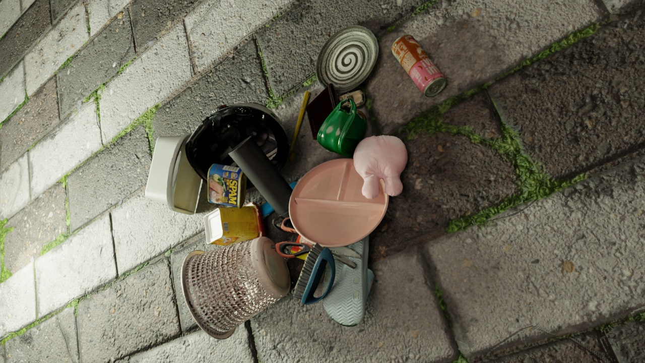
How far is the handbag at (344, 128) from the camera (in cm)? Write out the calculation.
Edges: (353, 99), (324, 148)
Real span parallel to the image plane ≈ 12.9 cm
Span in the image = √((353 - 324)² + (148 - 99)²) = 57 px
Focal length ≈ 460 px
Distance from the camera = focal length · real span / span in the image = 460 · 12.9 / 57 = 104.1 cm
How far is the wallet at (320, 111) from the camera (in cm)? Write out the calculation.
Edges: (331, 83), (313, 139)
Real span parallel to the image plane ≈ 14.4 cm
Span in the image = √((331 - 313)² + (139 - 83)²) = 59 px
Distance from the camera = focal length · real span / span in the image = 460 · 14.4 / 59 = 112.3 cm
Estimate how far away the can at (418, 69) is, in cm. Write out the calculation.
Edges: (397, 38), (439, 93)
Real span parallel to the image plane ≈ 15.2 cm
Span in the image = √((439 - 397)² + (93 - 38)²) = 69 px
Distance from the camera = focal length · real span / span in the image = 460 · 15.2 / 69 = 101.3 cm
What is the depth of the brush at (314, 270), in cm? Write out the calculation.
Edges: (327, 247), (307, 304)
Real span parallel to the image plane ≈ 12.7 cm
Span in the image = √((327 - 307)² + (304 - 247)²) = 60 px
Distance from the camera = focal length · real span / span in the image = 460 · 12.7 / 60 = 97.4 cm
